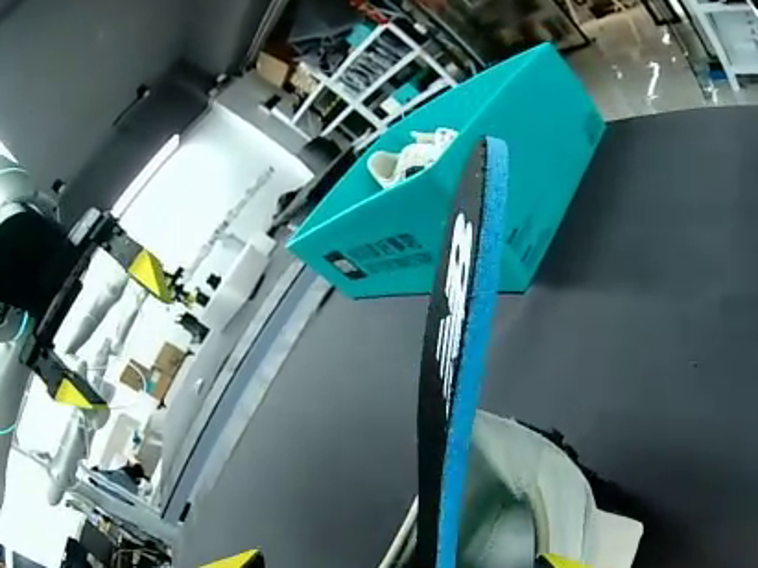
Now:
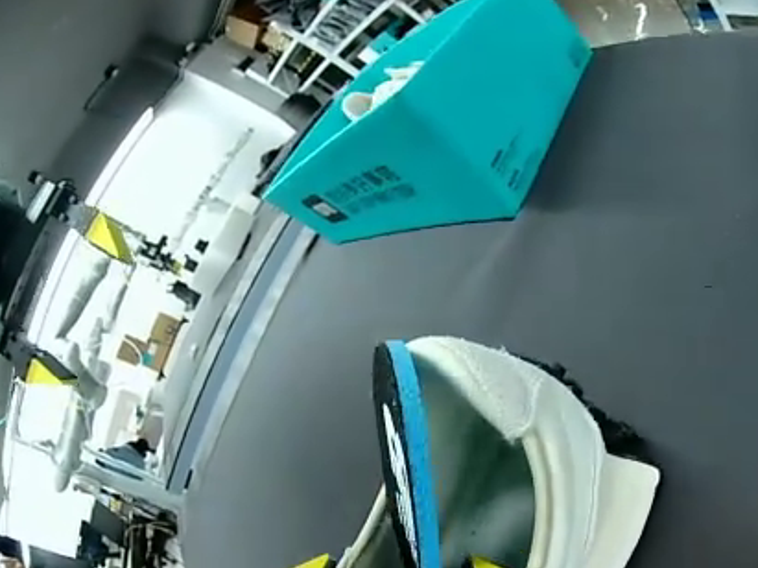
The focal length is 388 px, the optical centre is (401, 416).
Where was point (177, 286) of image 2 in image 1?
[186, 318]
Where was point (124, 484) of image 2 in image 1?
[116, 507]
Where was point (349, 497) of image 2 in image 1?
[353, 545]
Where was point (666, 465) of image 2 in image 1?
[649, 522]
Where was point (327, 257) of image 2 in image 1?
[341, 310]
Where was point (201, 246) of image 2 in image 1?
[213, 281]
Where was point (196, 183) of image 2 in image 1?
[214, 217]
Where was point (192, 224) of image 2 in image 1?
[206, 257]
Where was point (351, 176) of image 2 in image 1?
[375, 239]
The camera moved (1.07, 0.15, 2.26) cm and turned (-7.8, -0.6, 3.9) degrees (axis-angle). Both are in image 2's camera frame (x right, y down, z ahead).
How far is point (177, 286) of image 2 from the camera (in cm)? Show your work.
Match in image 1: (186, 318)
Lens distortion: too large to triangulate
Depth ≈ 306.2 cm
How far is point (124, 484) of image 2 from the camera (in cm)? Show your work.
Match in image 1: (116, 507)
Lens distortion: too large to triangulate
Depth ≈ 161.1 cm
